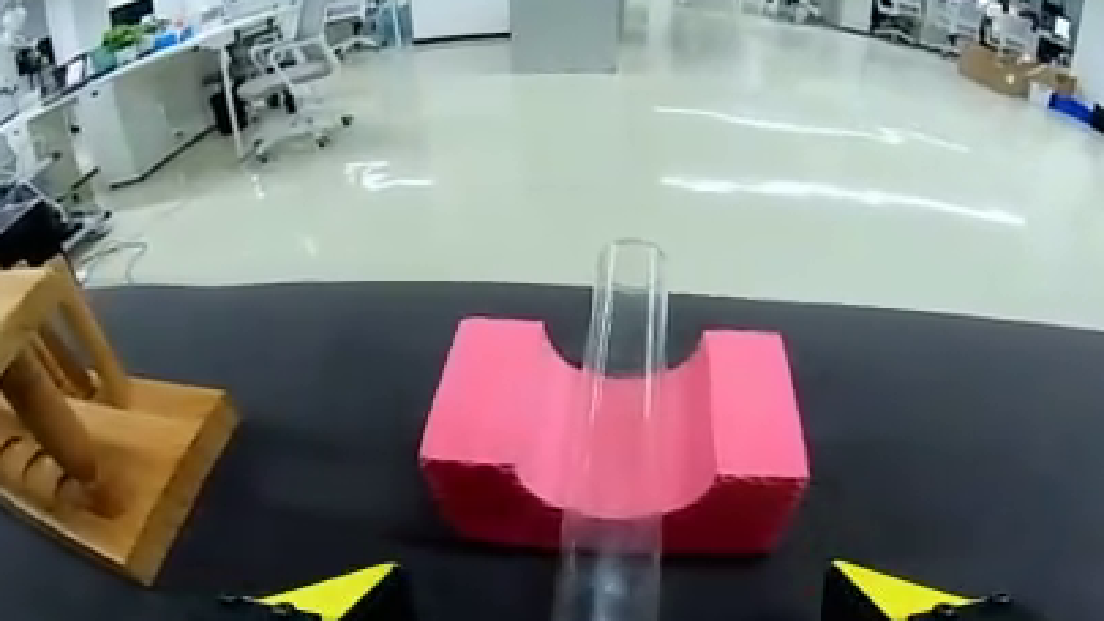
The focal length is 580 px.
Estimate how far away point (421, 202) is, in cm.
196.2
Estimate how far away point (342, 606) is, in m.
0.08
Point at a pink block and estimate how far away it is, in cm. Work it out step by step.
Pixel: (726, 486)
Edge pixels: (427, 428), (806, 447)
Apparent span = √((806 − 427)² + (447 − 428)²) = 379 px
Actual span ≈ 8.0 cm
Distance = focal length × actual span ÷ apparent span = 580 × 8.0 ÷ 379 = 12.2 cm
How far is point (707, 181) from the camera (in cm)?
217.4
